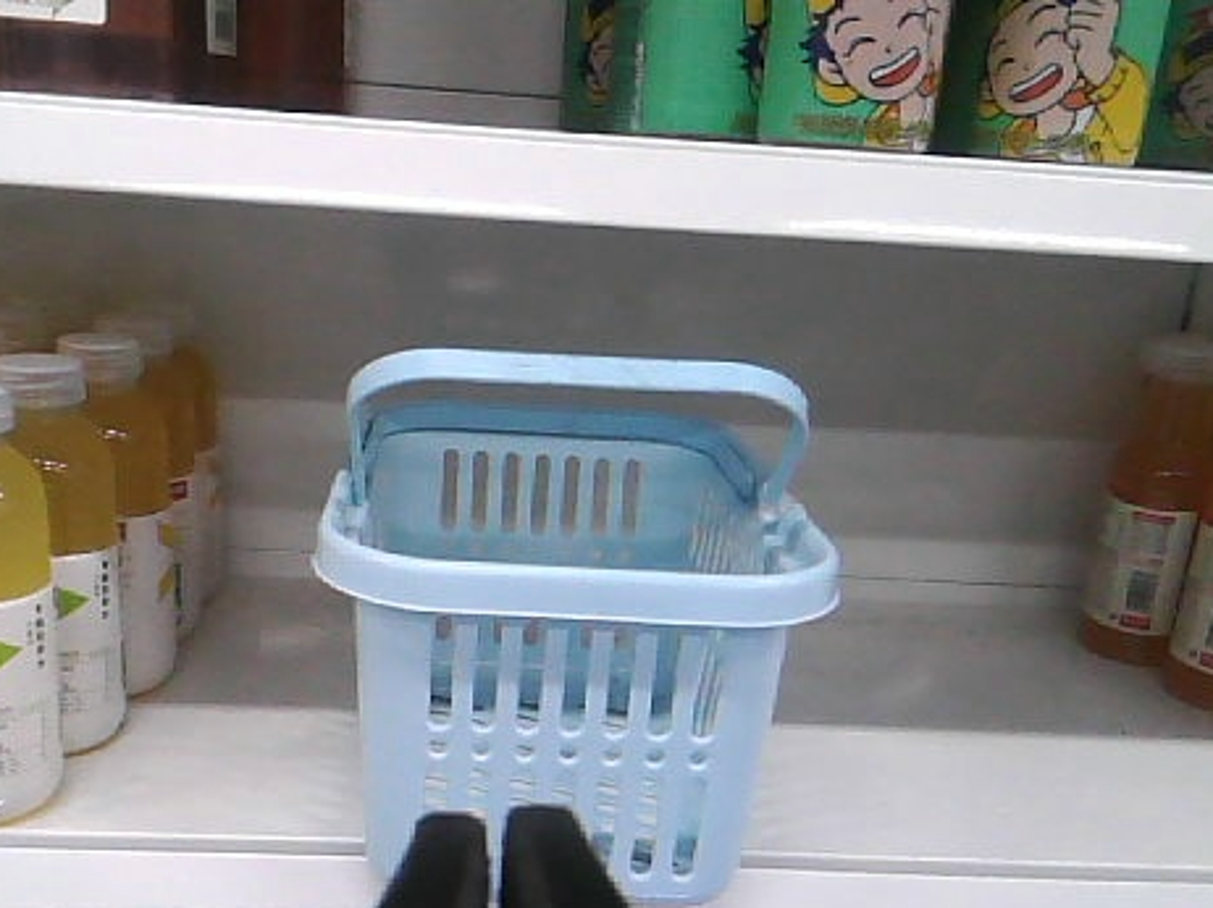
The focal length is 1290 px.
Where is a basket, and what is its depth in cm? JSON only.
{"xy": [581, 618], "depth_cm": 45.4}
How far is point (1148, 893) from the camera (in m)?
0.578
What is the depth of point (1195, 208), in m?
0.471
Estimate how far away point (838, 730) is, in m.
0.701
